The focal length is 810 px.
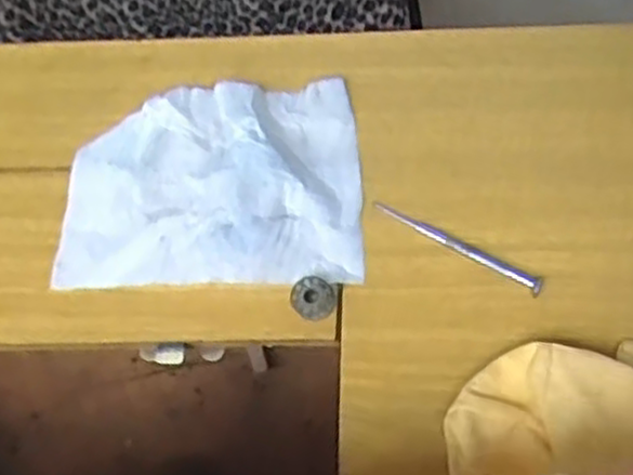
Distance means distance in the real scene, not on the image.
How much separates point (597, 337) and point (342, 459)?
138mm

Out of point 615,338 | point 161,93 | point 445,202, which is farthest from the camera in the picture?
point 161,93

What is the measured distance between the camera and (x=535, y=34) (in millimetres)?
439

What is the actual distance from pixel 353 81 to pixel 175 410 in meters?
0.293

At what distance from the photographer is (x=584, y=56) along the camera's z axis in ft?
1.413

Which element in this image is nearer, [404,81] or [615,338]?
[615,338]

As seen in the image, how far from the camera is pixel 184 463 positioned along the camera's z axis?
608mm

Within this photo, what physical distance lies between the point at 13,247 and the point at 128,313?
75 millimetres

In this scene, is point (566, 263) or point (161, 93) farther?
point (161, 93)

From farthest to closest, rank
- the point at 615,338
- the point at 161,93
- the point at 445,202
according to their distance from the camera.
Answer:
the point at 161,93
the point at 445,202
the point at 615,338

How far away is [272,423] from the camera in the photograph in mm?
600

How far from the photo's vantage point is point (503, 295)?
40.0cm

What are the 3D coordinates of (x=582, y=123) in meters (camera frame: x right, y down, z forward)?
(0.143, -0.062, 0.422)

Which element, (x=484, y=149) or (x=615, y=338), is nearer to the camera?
(x=615, y=338)

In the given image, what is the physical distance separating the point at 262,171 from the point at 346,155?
46mm

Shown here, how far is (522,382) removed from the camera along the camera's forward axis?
37.0cm

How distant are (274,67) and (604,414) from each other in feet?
0.849

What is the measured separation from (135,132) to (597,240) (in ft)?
0.827

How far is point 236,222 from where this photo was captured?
0.422 metres

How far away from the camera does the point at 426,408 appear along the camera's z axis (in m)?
0.392

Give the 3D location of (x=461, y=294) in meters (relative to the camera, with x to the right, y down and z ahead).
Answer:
(0.074, 0.029, 0.406)

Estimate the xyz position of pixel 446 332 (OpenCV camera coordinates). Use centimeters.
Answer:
(6.5, 4.8, 40.2)

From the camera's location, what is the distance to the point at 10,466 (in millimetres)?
623
